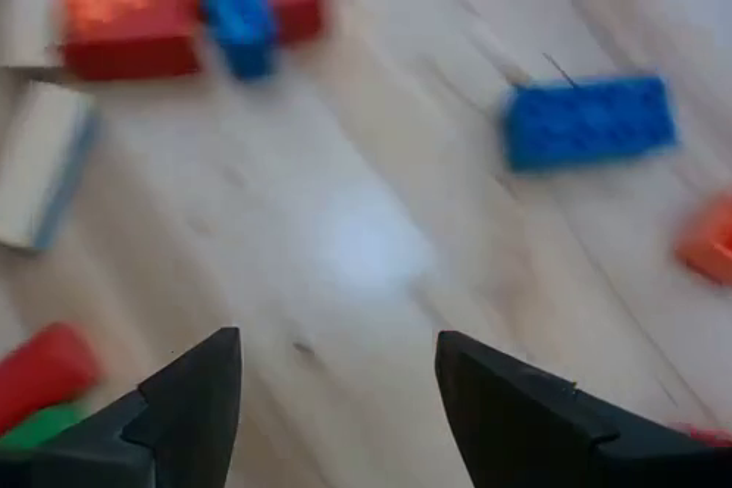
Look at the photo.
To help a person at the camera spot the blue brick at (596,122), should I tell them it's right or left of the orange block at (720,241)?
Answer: left
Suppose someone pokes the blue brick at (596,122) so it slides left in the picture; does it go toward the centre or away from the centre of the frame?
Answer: toward the centre
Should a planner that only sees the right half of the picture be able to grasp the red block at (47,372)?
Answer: no
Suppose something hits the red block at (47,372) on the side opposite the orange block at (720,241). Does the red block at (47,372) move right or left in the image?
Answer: right
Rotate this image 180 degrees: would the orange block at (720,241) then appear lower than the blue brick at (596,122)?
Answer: no
